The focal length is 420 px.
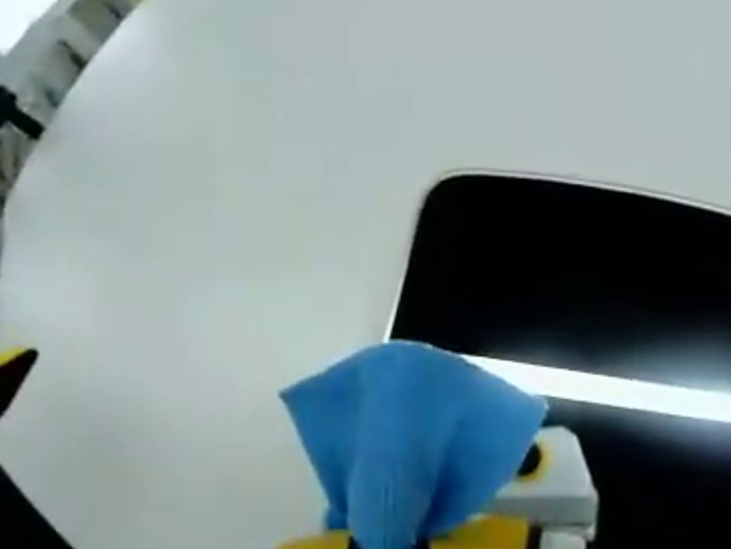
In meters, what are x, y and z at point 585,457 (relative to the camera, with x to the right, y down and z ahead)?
(0.068, 0.053, 0.107)

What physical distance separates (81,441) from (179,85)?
289 mm

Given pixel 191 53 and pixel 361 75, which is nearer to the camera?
pixel 361 75

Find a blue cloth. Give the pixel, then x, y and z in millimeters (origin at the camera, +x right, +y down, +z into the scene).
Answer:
[409, 437], at (11, 39, 96)

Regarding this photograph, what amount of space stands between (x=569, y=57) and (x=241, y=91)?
0.206 m

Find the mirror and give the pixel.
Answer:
(643, 427)

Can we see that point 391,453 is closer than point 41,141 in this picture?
Yes

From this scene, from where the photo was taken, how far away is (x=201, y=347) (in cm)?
18.4

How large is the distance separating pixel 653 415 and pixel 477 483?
0.205ft

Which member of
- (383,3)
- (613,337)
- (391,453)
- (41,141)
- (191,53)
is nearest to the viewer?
(391,453)

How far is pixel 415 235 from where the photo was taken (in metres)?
0.160

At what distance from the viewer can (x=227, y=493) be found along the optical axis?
0.149 metres

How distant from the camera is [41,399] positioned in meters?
0.230

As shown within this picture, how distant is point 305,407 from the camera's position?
0.116 meters

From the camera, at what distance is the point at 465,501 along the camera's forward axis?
95 mm

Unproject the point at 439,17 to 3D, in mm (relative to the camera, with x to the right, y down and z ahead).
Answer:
(44, -163, 226)

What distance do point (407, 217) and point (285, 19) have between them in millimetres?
240

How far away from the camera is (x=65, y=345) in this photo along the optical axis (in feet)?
0.776

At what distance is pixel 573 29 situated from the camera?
187 mm
